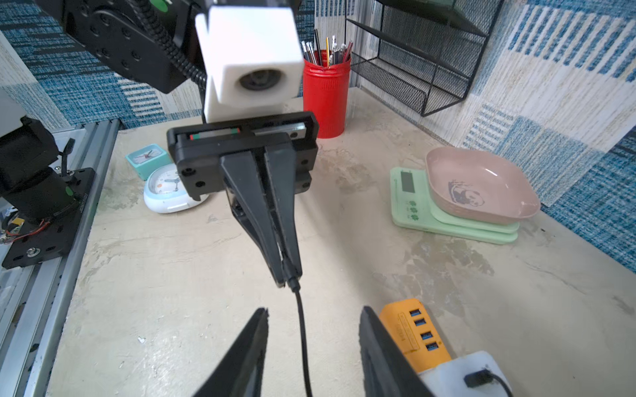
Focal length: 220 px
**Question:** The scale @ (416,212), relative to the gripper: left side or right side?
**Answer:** right

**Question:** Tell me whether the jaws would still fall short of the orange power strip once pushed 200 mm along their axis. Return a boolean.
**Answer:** false

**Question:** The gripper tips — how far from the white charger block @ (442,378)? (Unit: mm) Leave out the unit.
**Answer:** 146

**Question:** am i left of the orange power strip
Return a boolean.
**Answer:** true

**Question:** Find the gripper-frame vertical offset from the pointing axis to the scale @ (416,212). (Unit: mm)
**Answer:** 96 down

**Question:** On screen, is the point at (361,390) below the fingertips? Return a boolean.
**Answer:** true

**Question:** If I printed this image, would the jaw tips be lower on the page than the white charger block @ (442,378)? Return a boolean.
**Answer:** false

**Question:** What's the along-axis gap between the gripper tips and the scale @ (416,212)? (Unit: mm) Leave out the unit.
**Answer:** 252

